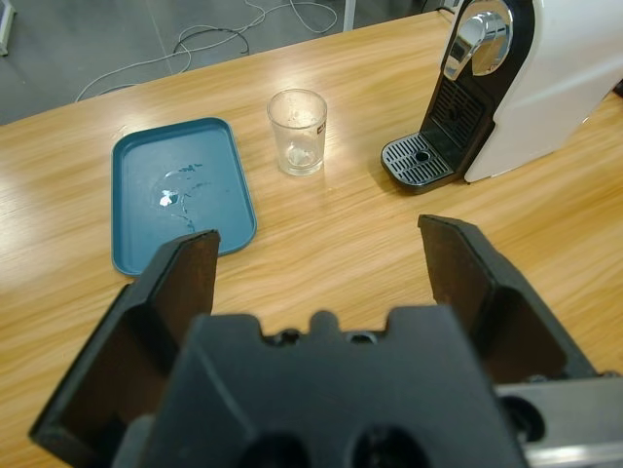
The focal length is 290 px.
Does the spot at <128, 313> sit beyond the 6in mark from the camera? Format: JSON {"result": false}
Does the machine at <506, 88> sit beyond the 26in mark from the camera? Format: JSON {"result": false}
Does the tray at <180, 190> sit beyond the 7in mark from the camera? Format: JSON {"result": true}
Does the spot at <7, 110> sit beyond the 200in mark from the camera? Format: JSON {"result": false}
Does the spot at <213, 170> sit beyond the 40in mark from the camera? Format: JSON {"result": false}
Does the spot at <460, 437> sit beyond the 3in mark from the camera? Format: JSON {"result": false}
